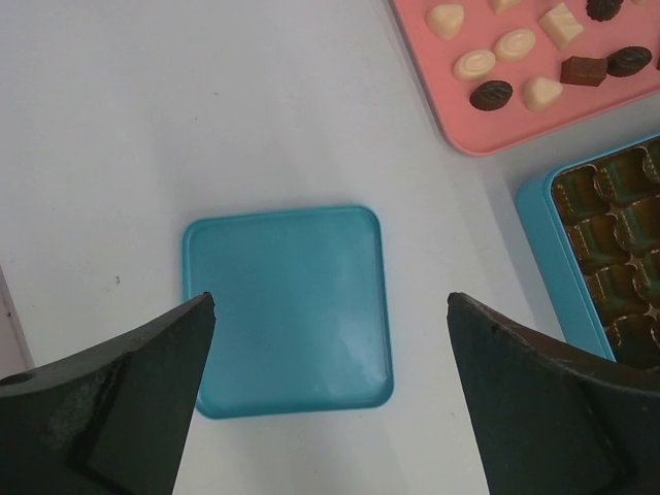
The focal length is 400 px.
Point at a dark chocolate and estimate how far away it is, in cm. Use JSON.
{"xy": [629, 61], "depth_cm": 35.9}
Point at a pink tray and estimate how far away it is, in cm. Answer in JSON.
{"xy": [480, 133], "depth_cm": 37.4}
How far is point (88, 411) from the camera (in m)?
0.074
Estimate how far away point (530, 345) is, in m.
0.091
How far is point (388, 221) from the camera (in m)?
0.377
